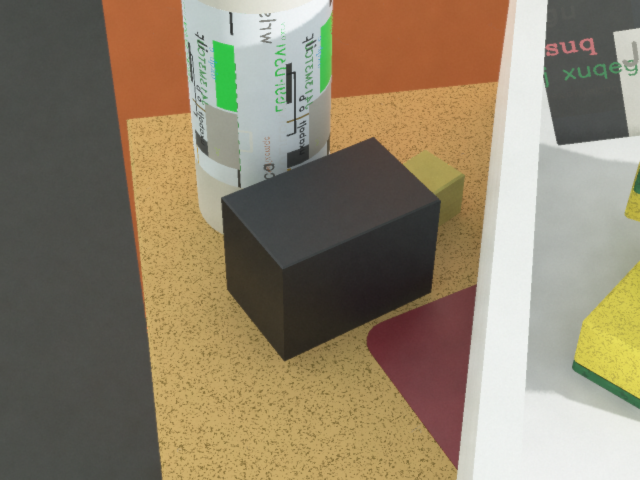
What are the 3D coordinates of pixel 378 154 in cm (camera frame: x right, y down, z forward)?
(3.0, -4.4, 61.3)

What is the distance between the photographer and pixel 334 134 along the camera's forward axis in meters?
0.733

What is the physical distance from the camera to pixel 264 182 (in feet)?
1.956

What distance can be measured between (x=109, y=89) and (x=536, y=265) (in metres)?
1.283

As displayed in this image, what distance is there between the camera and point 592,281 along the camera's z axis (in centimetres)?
63.8

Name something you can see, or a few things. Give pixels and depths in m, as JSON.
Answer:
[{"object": "box", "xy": [329, 246], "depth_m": 0.563}]

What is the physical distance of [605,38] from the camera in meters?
0.553

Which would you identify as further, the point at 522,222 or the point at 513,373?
the point at 522,222

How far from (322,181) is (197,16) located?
4.03 inches

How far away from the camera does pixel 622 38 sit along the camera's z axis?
55.1 centimetres

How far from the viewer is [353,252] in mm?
575

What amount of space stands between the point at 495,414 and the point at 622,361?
0.725 feet

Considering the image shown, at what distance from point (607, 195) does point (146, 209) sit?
26.8 cm

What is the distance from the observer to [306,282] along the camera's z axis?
56.9 centimetres

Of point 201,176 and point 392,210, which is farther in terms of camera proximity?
point 201,176

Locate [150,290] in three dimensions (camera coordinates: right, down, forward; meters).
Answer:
(-0.091, 0.027, 0.635)

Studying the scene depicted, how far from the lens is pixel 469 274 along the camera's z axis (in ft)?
2.117

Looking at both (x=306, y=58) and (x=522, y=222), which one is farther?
(x=306, y=58)
